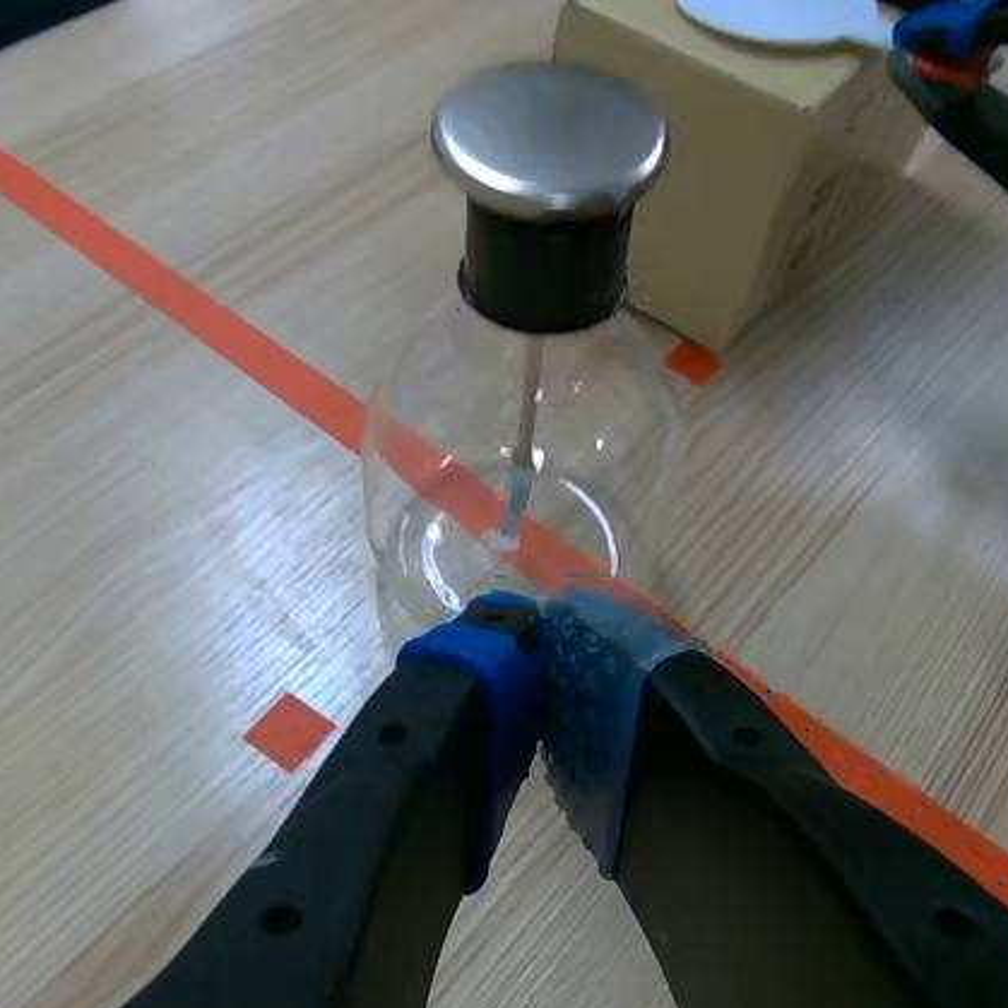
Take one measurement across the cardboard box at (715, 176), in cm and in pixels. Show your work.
True size ≈ 10.3 cm
Edges: (678, 331), (747, 45)
Apparent size = sqrt((747 - 678)^2 + (331 - 45)^2) = 294 px
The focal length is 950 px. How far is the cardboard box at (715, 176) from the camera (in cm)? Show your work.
Distance from the camera = focal length * true size / apparent size = 950 * 10.3 / 294 = 33.3 cm
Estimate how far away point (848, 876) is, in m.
0.065
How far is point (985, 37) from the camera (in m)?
0.278
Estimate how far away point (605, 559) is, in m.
0.282
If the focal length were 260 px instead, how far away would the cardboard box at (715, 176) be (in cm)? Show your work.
Distance from the camera = focal length * true size / apparent size = 260 * 10.3 / 294 = 9.1 cm
